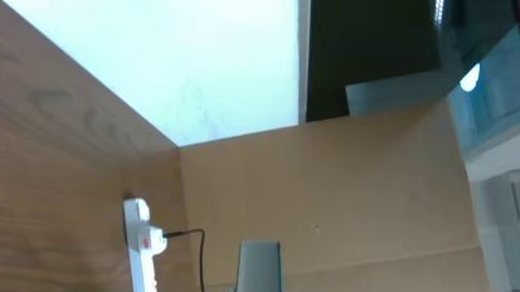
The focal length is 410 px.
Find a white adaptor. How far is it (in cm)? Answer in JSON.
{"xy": [142, 234], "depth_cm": 73.0}
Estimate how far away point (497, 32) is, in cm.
84.6
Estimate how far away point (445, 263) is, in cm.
104.4
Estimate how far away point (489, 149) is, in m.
2.239
